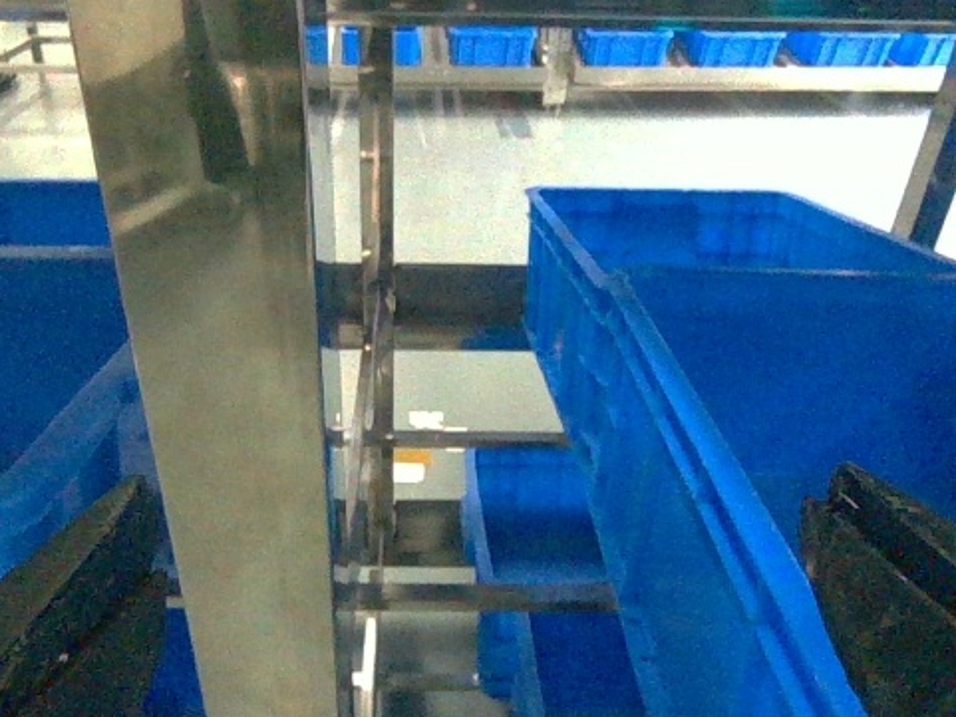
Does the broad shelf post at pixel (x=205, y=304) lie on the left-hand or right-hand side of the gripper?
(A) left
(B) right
A
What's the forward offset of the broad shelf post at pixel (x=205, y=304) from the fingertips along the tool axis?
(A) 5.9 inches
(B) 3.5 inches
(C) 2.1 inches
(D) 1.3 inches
C
